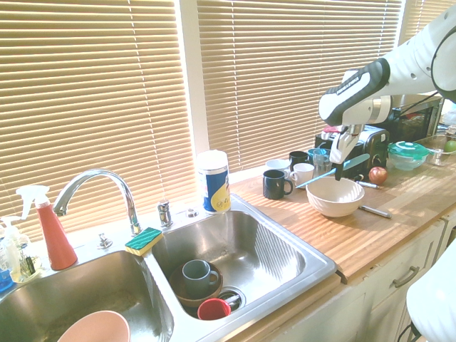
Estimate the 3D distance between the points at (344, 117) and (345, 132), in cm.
14.2
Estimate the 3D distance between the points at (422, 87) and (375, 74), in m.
0.085
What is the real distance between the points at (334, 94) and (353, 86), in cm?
7.2
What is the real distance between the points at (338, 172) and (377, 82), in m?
0.421
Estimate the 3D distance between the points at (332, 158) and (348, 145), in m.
0.073
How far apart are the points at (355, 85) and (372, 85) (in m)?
0.050
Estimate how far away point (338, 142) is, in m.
0.804
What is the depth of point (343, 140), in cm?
80.5
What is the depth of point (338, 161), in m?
0.826
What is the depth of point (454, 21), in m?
0.405
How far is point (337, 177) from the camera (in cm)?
94.1
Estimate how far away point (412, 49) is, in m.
0.489
